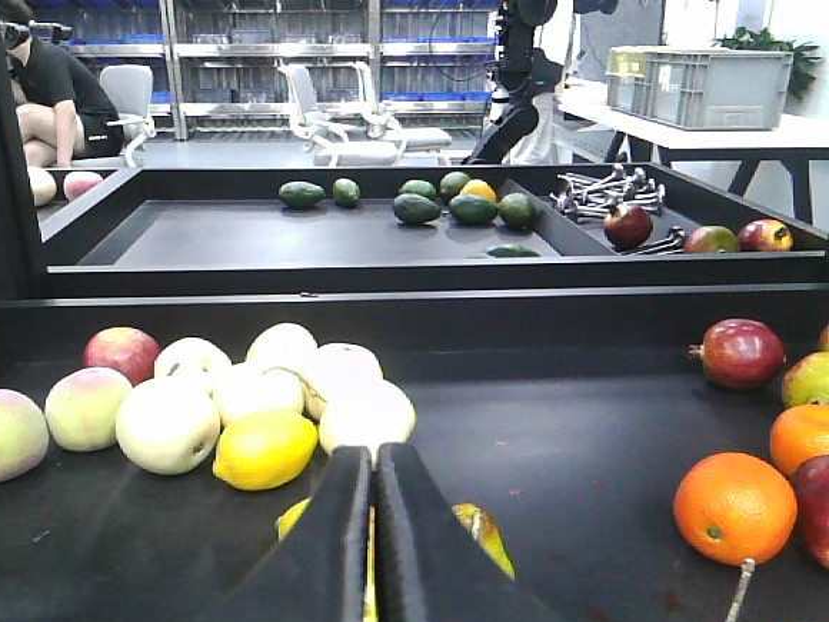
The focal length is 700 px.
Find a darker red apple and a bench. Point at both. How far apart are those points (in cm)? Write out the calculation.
Darker red apple: at (739, 351), depth ≈ 72.8 cm
Bench: at (588, 443), depth ≈ 66.3 cm
Difference in the image plane ≈ 19.4 cm
Depth difference = 72.8 − 66.3 = 6.5 cm
Distance = √(difference in the image plane² + depth difference²) = √(19.4² + 6.5²) = 20.5 cm
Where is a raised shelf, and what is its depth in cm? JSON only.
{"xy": [200, 235], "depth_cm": 131.8}
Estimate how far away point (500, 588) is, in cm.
7.6
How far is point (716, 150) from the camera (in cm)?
190.1
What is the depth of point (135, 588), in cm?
49.6
